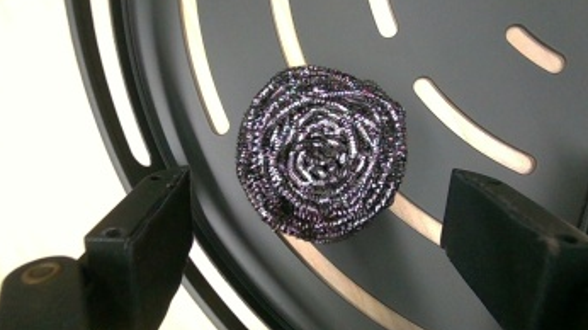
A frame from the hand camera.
Q1. Would a 30 mm gap between the fingers be wide enough for the steel scourer seen at (322, 162)?
A1. no

Q2. Which way, left or right, should the dark slotted tray seen at (519, 9) be dragged across the image to reach the steel scourer seen at (322, 162)?
A2. left

Q3. Relative to the photo, should the steel scourer seen at (322, 162) be pushed down or up so it arrives at the dark slotted tray seen at (519, 9)?
A3. up

